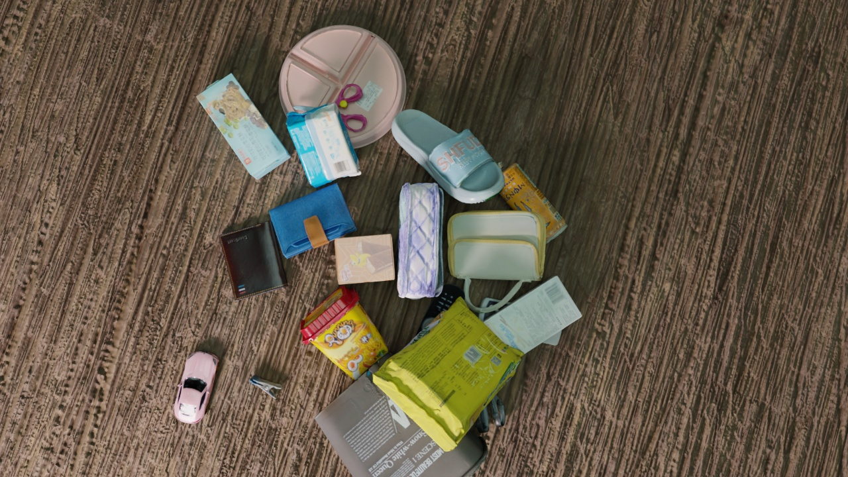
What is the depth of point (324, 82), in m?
1.072
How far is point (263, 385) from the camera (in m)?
1.037
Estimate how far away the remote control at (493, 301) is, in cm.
107.6
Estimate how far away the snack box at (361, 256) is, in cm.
103.5
